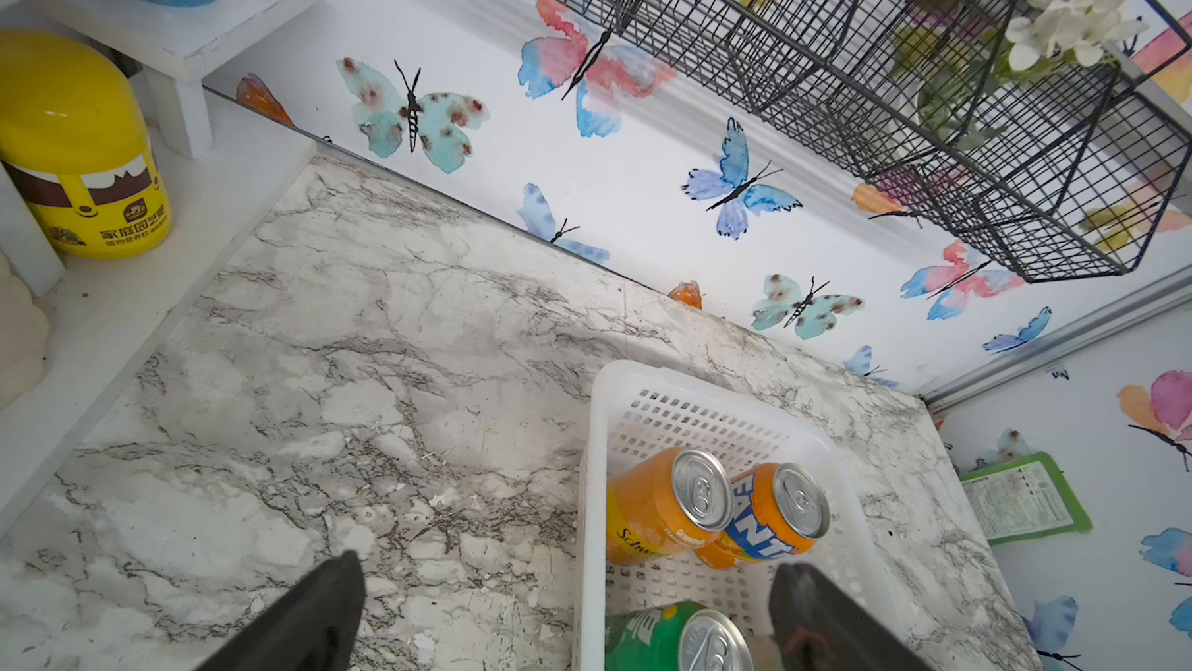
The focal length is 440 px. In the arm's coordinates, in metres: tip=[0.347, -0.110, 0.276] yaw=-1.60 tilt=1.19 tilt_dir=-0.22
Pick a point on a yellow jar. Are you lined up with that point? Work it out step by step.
Yellow jar: pixel (52, 104)
Spot straight below the gripper: (388, 667)
Error right in the picture ≈ -0.249 m
Error up in the picture ≈ 0.222 m
Picture right, in the arm's axes = (cos(yaw), sin(yaw)) = (cos(-1.60), sin(-1.60)) = (-0.029, -1.000)
Picture up, in the arm's axes = (-sin(yaw), cos(yaw)) = (1.000, -0.029)
Move = error right × picture right + error up × picture up = -0.249 × (-0.029, -1.000) + 0.222 × (1.000, -0.029) = (0.229, 0.243) m
Goal = tip + move = (0.347, -0.110) + (0.229, 0.243) = (0.576, 0.133) m
Length of the move = √(0.229² + 0.243²) = 0.334 m
Lined up (within 0.02 m)? 0.334 ≥ 0.02, so no
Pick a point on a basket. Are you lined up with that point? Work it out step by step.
Basket: pixel (653, 409)
Spot straight below the gripper: (388, 667)
Error right in the picture ≈ 0.168 m
Error up in the picture ≈ 0.169 m
Picture right, in the arm's axes = (cos(yaw), sin(yaw)) = (cos(-1.60), sin(-1.60)) = (-0.029, -1.000)
Picture up, in the arm's axes = (-sin(yaw), cos(yaw)) = (1.000, -0.029)
Move = error right × picture right + error up × picture up = 0.168 × (-0.029, -1.000) + 0.169 × (1.000, -0.029) = (0.164, -0.173) m
Goal = tip + move = (0.347, -0.110) + (0.164, -0.173) = (0.511, -0.283) m
Length of the move = √(0.164² + (-0.173)²) = 0.238 m
Lined up (within 0.02 m)? 0.238 ≥ 0.02, so no
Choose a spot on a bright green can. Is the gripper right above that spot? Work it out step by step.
Bright green can: pixel (675, 650)
Spot straight below the gripper: (388, 667)
Error right in the picture ≈ 0.133 m
Error up in the picture ≈ 0.004 m
Picture right, in the arm's axes = (cos(yaw), sin(yaw)) = (cos(-1.60), sin(-1.60)) = (-0.029, -1.000)
Picture up, in the arm's axes = (-sin(yaw), cos(yaw)) = (1.000, -0.029)
Move = error right × picture right + error up × picture up = 0.133 × (-0.029, -1.000) + 0.004 × (1.000, -0.029) = (0.000, -0.133) m
Goal = tip + move = (0.347, -0.110) + (0.000, -0.133) = (0.347, -0.243) m
Length of the move = √(0.000² + (-0.133)²) = 0.133 m
Lined up (within 0.02 m)? 0.133 ≥ 0.02, so no
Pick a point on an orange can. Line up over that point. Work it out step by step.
Orange can: pixel (671, 502)
Spot straight below the gripper: (388, 667)
Error right in the picture ≈ 0.143 m
Error up in the picture ≈ 0.079 m
Picture right, in the arm's axes = (cos(yaw), sin(yaw)) = (cos(-1.60), sin(-1.60)) = (-0.029, -1.000)
Picture up, in the arm's axes = (-sin(yaw), cos(yaw)) = (1.000, -0.029)
Move = error right × picture right + error up × picture up = 0.143 × (-0.029, -1.000) + 0.079 × (1.000, -0.029) = (0.075, -0.145) m
Goal = tip + move = (0.347, -0.110) + (0.075, -0.145) = (0.422, -0.255) m
Length of the move = √(0.075² + (-0.145)²) = 0.163 m
Lined up before moving (within 0.02 m)? 0.163 ≥ 0.02, so no
